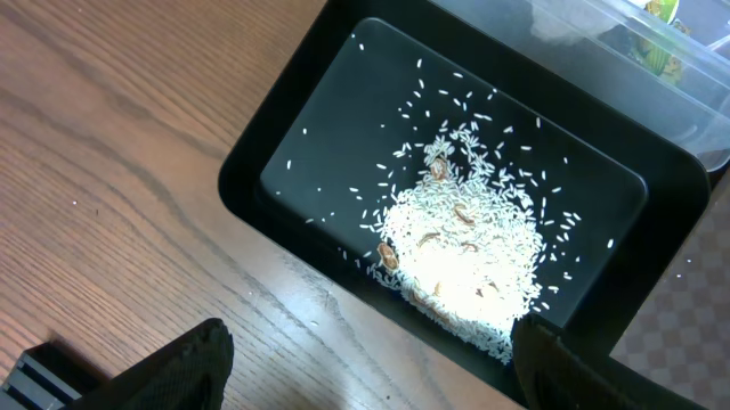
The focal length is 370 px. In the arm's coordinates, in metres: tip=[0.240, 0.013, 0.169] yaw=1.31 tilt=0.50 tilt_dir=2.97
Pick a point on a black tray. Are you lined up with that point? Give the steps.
Black tray: pixel (358, 97)
Where the gripper would land: (377, 262)
Offset right in the picture ≈ -0.015 m
Offset up in the picture ≈ 0.123 m
Picture right, in the arm's axes = (cos(yaw), sin(yaw)) = (cos(1.31), sin(1.31)) = (0.258, 0.966)
Picture up, in the arm's axes = (-sin(yaw), cos(yaw)) = (-0.966, 0.258)
Move = offset right × picture right + offset up × picture up = -0.015 × (0.258, 0.966) + 0.123 × (-0.966, 0.258) = (-0.123, 0.017) m
Goal = tip + move = (0.240, 0.013) + (-0.123, 0.017) = (0.117, 0.030) m
Distance to move = √((-0.123)² + 0.017²) = 0.124 m
Lined up (within 0.02 m)? 0.124 ≥ 0.02, so no
